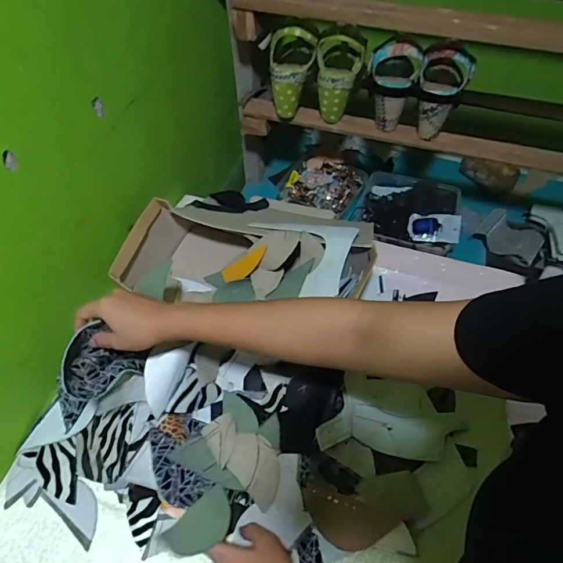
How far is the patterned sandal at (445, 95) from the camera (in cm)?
72.3
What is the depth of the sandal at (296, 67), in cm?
76.1
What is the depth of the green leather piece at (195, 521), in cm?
48.9
